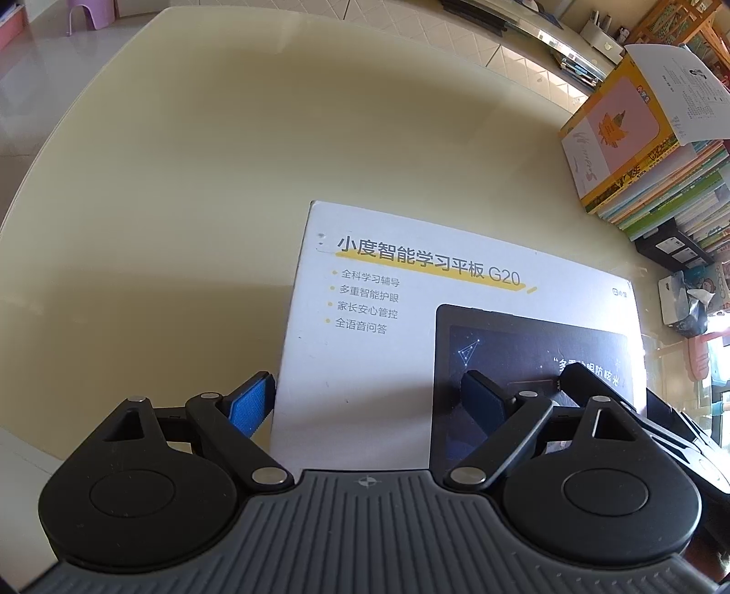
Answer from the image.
pixel <368, 99> depth (meters): 0.374
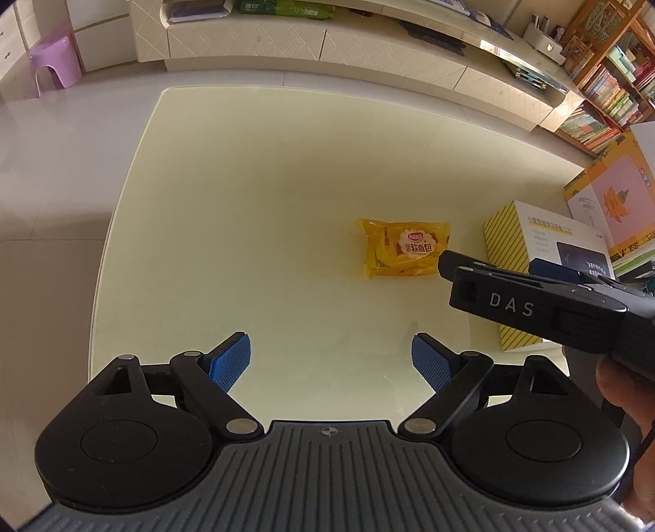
pixel <142, 183> depth (meters): 0.301
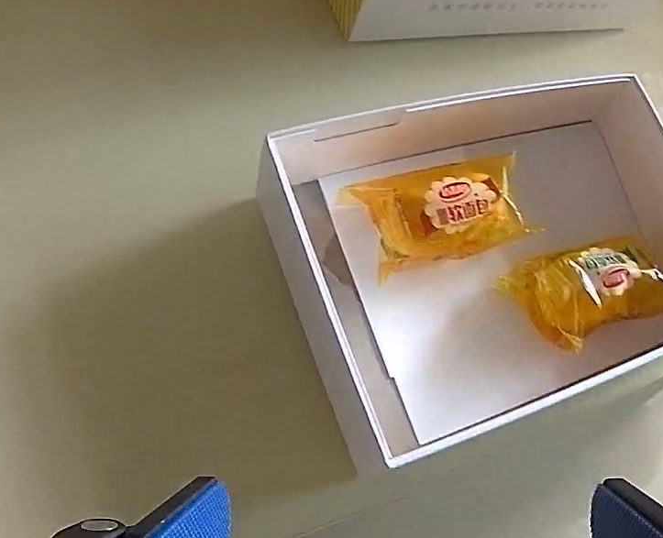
pixel <233, 247> depth (meters): 0.384
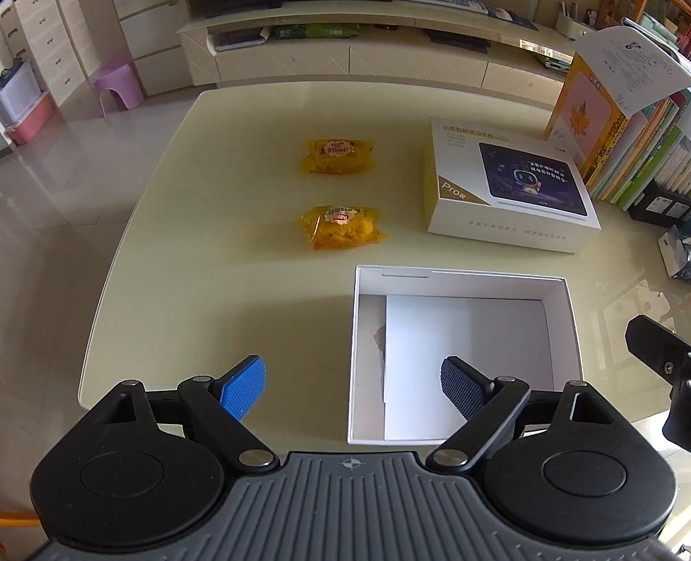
pixel <366, 375> depth (meters): 0.343
